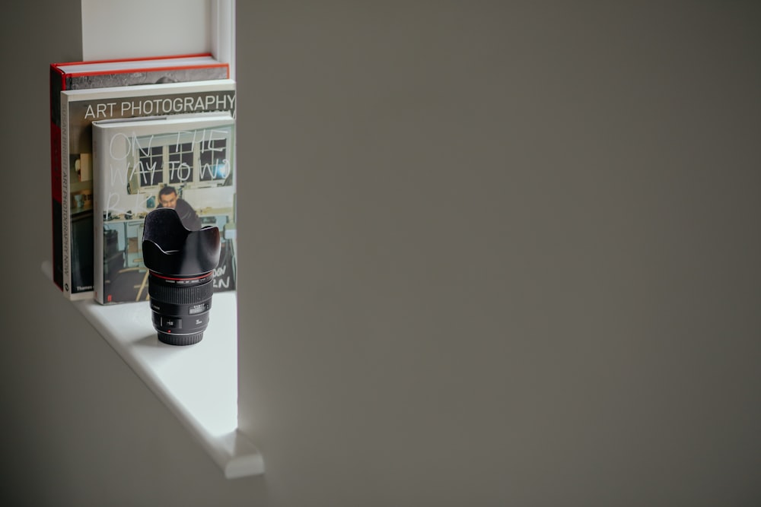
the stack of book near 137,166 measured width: 0.25 metres
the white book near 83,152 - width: 0.22 metres
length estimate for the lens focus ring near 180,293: 0.08 metres
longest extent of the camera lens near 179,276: 0.16 metres
